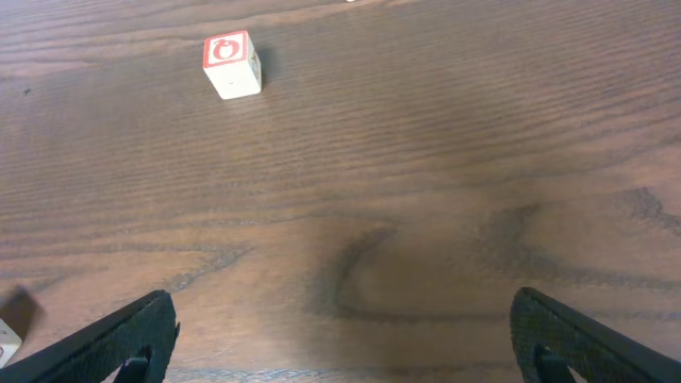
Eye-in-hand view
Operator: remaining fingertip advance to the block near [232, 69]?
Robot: roughly 16.6 centimetres
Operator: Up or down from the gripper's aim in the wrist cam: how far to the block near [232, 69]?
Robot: 4.9 centimetres up
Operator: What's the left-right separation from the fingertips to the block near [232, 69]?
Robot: 7.0 centimetres to the left
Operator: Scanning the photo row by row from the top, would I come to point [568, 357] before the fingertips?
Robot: no
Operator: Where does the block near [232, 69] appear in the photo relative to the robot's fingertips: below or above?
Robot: above
